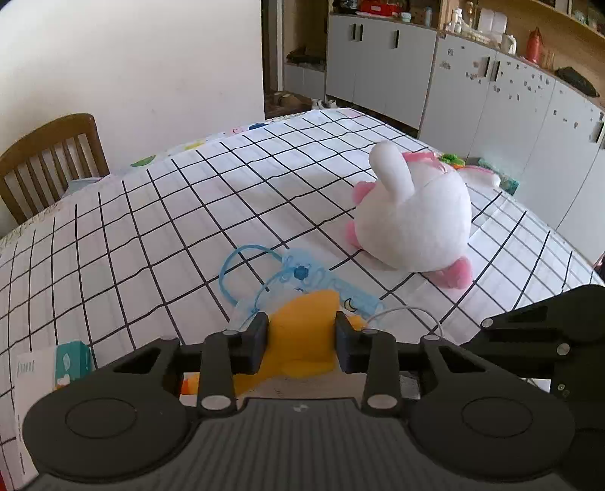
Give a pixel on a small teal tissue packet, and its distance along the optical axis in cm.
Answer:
(74,361), 14.2 cm

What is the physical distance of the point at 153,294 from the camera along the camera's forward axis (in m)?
0.210

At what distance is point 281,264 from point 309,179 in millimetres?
132

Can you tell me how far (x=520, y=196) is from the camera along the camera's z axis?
140.0cm

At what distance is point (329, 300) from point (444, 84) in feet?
6.399

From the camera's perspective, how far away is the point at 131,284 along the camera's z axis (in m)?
0.215

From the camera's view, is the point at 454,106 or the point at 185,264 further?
the point at 454,106

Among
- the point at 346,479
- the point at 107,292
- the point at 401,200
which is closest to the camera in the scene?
the point at 346,479

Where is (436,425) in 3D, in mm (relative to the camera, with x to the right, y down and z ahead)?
(29, 37, 46)

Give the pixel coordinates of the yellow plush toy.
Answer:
[303,332]

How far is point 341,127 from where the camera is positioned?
0.425 m

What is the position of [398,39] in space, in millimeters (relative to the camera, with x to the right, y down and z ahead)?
(691, -1482, 1476)

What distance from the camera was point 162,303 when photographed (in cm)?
20.4

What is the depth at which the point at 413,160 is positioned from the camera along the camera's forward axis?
0.636ft

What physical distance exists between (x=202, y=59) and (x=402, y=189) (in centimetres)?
104.4

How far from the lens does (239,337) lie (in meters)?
0.103

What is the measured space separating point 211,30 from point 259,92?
380 millimetres

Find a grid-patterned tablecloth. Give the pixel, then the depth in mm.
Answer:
(159,242), 249 mm

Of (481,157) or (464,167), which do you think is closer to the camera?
(464,167)

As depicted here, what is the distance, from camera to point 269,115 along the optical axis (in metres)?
2.253
